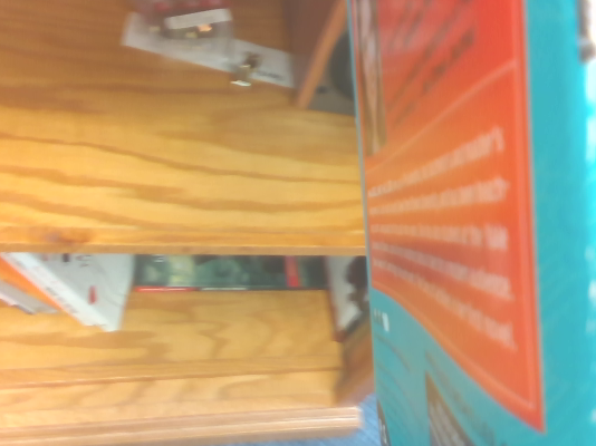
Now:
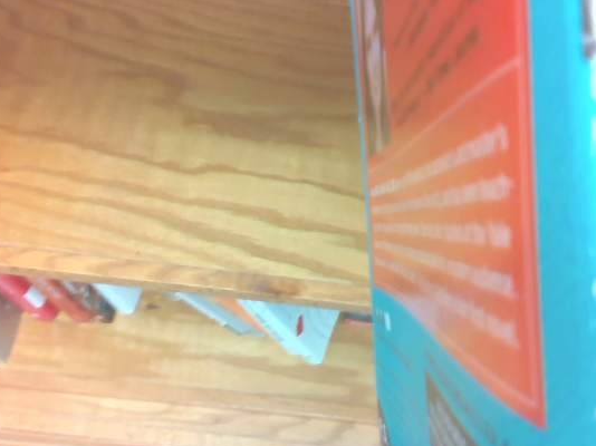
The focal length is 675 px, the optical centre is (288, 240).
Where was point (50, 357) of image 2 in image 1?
out of view
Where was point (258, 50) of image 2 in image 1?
[23, 28]
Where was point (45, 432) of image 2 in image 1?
out of view
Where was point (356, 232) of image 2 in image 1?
[137, 185]
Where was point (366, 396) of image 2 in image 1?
[163, 353]
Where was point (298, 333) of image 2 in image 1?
[91, 302]
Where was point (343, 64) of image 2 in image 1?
[106, 40]
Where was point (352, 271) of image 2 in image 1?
[135, 217]
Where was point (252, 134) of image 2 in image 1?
[26, 104]
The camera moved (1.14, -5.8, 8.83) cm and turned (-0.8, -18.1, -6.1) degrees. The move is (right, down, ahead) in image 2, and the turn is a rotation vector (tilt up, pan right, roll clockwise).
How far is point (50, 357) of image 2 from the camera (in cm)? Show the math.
Match in image 1: out of view, so can't triangulate
Estimated depth: about 86.3 cm
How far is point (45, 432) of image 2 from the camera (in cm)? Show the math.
Match in image 1: out of view, so can't triangulate
Estimated depth: about 83.8 cm
